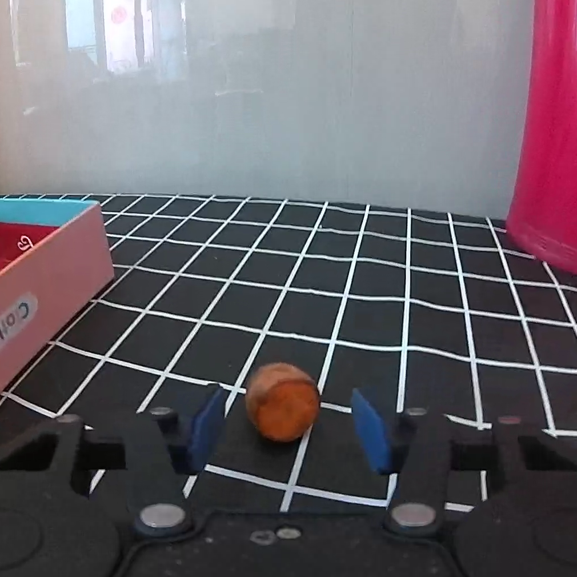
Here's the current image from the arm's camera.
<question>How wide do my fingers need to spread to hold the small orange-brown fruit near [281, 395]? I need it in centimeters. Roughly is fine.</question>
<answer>around 3 cm</answer>
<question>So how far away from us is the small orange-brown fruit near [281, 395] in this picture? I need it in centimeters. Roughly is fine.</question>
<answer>around 16 cm</answer>
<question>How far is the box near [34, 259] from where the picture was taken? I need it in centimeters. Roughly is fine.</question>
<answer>around 20 cm</answer>
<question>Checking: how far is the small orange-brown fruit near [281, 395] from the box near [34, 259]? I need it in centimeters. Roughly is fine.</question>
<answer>around 15 cm</answer>
